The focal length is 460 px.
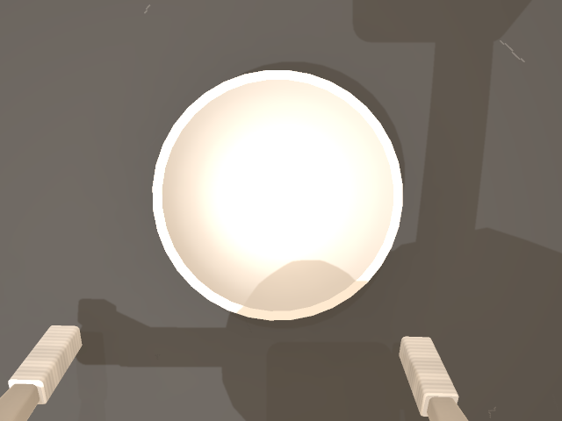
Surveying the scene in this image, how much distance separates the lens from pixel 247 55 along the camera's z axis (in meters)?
0.17

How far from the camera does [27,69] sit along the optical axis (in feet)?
0.53

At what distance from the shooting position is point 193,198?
156 millimetres

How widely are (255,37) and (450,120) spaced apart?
0.08 m

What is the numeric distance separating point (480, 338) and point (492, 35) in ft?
0.37

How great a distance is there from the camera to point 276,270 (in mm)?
161

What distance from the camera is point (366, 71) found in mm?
168

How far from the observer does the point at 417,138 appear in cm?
17.0

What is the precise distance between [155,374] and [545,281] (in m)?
0.15

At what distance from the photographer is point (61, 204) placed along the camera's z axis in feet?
0.54

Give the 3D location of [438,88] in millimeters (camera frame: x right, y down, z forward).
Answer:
(58, -45, 170)

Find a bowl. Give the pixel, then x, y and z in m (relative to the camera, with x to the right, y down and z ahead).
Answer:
(277, 195), at (-0.001, -0.005, 0.163)

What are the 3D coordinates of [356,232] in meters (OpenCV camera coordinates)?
(0.026, 0.008, 0.158)

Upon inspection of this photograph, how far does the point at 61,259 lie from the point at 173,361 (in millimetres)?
55

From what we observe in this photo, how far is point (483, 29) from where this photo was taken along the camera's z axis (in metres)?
0.17
